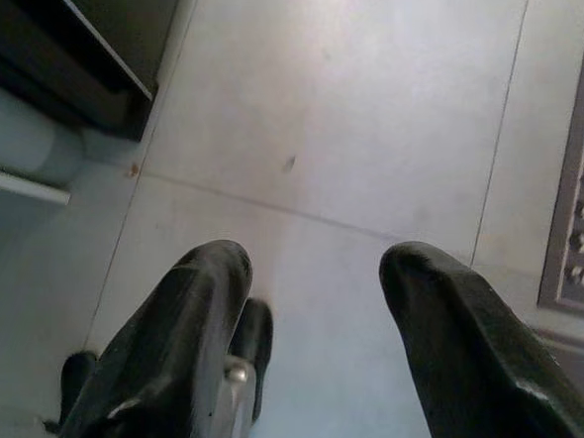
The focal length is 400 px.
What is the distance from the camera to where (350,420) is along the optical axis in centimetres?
64.7

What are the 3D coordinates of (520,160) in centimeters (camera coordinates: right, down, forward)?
(39.2, -10.1, 69.3)

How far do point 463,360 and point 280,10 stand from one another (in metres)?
0.758

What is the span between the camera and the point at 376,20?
2.330 ft

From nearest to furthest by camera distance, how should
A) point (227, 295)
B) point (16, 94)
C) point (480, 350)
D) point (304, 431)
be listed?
point (480, 350)
point (227, 295)
point (16, 94)
point (304, 431)

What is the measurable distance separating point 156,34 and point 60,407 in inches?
24.63

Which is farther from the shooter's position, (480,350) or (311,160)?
(311,160)

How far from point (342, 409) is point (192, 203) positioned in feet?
1.368

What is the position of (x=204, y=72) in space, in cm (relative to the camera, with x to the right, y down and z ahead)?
(-15.4, -25.6, 69.9)

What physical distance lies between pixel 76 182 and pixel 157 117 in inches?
7.10

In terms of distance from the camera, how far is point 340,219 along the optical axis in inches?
26.46

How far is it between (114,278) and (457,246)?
0.578 m

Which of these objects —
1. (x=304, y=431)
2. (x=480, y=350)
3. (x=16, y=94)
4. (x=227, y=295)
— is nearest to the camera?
(x=480, y=350)

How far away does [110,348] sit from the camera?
0.062 meters

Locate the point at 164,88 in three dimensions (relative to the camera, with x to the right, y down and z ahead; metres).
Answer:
(-0.223, -0.227, 0.694)

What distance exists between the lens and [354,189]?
0.677 m

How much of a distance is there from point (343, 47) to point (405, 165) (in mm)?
236

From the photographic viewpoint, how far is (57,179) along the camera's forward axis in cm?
65.6

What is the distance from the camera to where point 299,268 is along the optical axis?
2.179ft

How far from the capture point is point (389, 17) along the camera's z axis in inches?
28.01

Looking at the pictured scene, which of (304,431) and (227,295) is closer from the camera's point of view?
(227,295)

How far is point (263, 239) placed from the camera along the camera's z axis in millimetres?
670

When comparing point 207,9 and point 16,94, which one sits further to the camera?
point 207,9
